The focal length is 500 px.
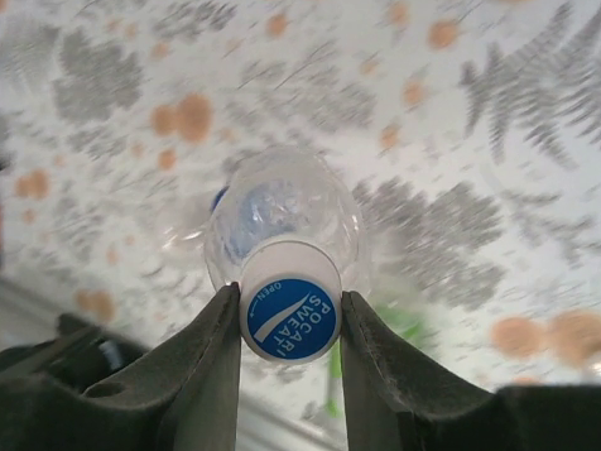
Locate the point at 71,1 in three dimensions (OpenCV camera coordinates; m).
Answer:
(-0.252, -0.246, 0.545)

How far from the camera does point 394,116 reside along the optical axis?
36.4 cm

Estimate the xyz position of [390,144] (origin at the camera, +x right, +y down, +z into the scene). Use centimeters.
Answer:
(6.7, -6.0, 36.9)

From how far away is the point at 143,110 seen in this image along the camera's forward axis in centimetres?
50.6

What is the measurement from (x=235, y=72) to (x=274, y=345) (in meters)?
0.35

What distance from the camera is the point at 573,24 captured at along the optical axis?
29.7 centimetres

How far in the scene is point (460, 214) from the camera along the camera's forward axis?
1.142 ft

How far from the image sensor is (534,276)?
0.33m

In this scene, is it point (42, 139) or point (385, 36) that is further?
point (42, 139)

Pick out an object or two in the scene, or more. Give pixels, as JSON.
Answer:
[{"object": "plain clear bottle", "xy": [278, 215]}]

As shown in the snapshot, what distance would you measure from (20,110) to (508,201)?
59.2cm

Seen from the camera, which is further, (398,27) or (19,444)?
(398,27)

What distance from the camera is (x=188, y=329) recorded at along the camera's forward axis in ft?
0.35

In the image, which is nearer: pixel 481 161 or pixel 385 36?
pixel 481 161

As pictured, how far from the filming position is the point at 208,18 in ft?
1.46

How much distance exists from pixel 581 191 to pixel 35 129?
599 millimetres

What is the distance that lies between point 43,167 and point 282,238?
0.57m

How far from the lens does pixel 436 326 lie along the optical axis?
0.37 meters
